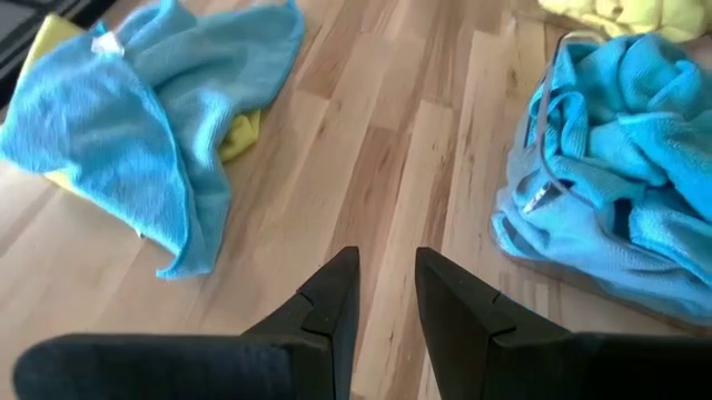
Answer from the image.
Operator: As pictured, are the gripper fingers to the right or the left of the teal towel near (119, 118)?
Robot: right
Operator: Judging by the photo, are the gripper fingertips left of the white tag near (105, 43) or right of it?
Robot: right
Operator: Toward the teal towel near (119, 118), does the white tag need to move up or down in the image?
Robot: down
